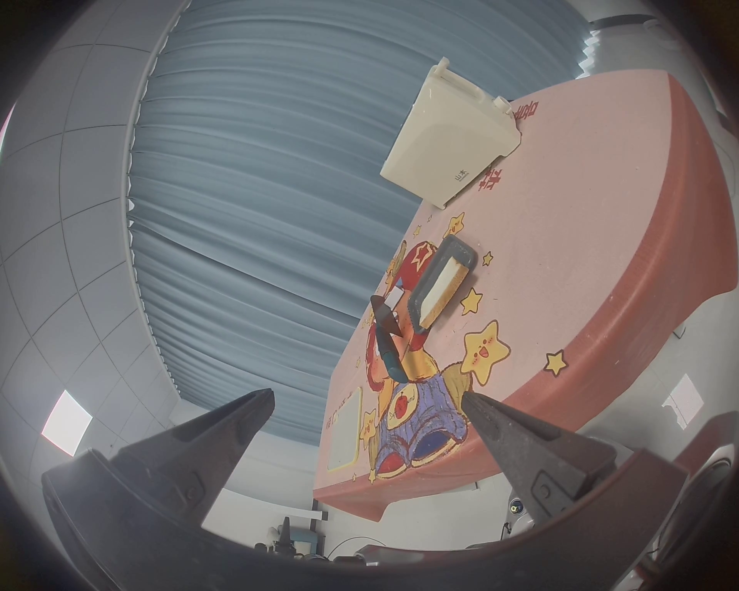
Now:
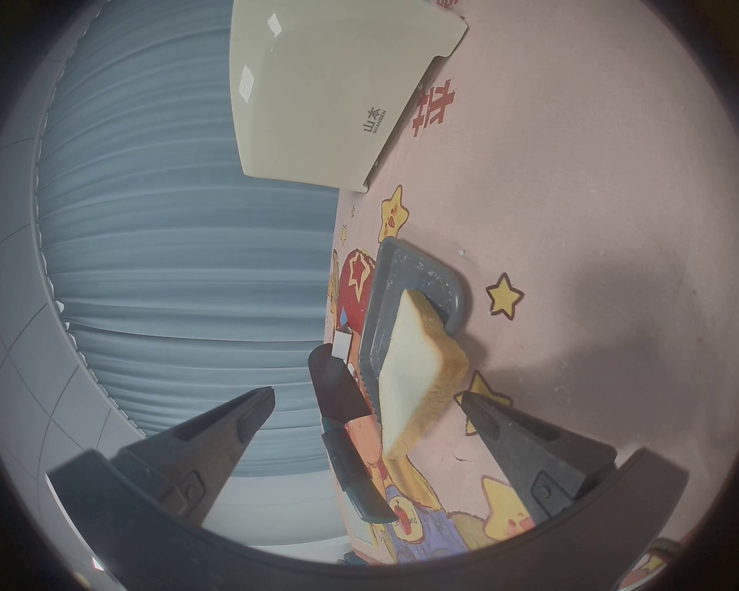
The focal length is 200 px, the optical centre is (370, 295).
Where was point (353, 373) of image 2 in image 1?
[396, 316]
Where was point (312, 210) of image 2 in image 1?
[388, 208]
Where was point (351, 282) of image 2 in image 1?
[414, 260]
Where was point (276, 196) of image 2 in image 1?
[364, 187]
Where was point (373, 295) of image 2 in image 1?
[430, 266]
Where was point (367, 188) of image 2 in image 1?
[445, 207]
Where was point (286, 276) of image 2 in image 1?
[348, 253]
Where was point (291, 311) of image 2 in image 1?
[340, 283]
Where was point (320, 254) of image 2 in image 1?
[381, 245]
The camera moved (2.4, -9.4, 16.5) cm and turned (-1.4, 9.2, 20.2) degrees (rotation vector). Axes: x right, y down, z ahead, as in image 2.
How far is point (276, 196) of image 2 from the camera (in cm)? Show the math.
In image 1: (364, 187)
Lens distortion: too large to triangulate
Estimated depth ~ 76.7 cm
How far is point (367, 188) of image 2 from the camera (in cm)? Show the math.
In image 1: (445, 207)
Lens distortion: too large to triangulate
Estimated depth ~ 24.3 cm
